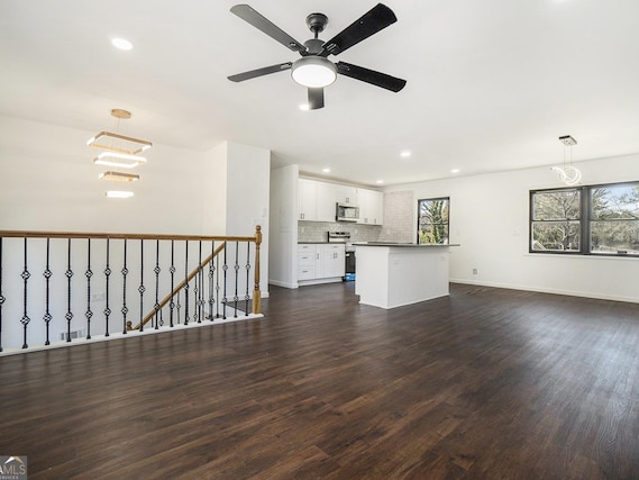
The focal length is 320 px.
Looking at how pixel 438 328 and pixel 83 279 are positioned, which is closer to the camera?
pixel 438 328

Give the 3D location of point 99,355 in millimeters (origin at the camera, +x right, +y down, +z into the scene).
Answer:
(-1934, 1015, 2786)

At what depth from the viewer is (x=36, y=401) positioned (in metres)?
2.01

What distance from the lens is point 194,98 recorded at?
12.1 feet

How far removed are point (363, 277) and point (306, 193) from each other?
2903 mm

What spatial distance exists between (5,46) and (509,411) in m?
4.87

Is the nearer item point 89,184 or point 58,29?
point 58,29

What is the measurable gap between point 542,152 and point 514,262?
251cm

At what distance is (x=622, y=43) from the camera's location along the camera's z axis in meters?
2.58

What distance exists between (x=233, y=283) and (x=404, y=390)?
3.85 metres

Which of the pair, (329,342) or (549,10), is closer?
(549,10)

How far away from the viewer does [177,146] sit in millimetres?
5768

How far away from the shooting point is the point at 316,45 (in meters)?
2.23

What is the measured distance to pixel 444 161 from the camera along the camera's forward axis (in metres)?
6.55

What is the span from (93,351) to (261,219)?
11.3 feet

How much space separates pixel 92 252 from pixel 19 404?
11.9ft

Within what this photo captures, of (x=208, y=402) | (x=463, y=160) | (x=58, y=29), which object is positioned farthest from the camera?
(x=463, y=160)

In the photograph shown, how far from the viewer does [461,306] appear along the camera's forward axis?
5.26 meters

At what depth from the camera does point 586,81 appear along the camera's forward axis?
126 inches

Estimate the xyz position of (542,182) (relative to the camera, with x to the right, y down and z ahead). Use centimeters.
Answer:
(463, -119, 673)

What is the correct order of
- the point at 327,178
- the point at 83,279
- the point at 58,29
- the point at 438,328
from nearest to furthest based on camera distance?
the point at 58,29 < the point at 438,328 < the point at 83,279 < the point at 327,178

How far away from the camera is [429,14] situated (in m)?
2.28

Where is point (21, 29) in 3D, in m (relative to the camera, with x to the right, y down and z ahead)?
(-2.37, -1.67, 2.52)
